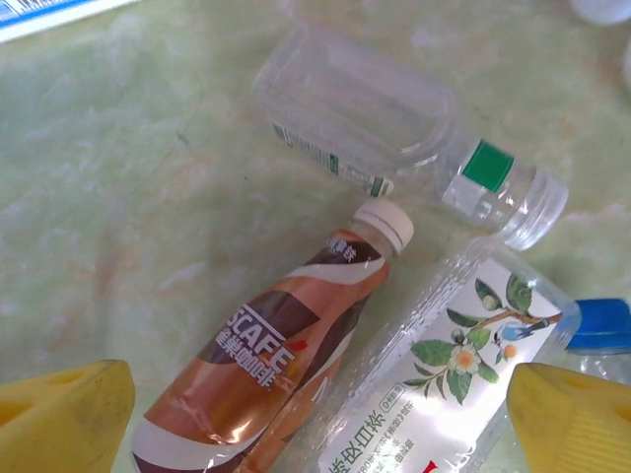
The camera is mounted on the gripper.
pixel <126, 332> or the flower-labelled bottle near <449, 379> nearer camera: flower-labelled bottle near <449, 379>
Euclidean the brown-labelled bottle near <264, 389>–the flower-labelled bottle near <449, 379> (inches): 3
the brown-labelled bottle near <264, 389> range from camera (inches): 6
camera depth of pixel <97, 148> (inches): 10
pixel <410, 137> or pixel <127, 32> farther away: pixel <127, 32>
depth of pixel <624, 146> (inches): 9
